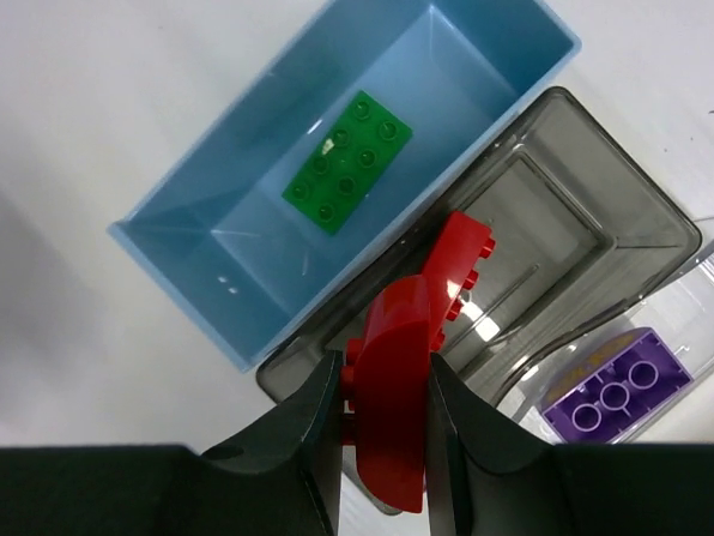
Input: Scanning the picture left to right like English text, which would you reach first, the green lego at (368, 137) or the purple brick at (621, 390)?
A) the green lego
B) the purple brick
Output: A
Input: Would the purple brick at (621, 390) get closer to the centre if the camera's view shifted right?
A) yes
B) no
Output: A
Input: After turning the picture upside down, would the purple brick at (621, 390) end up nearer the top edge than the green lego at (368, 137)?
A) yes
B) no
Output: A
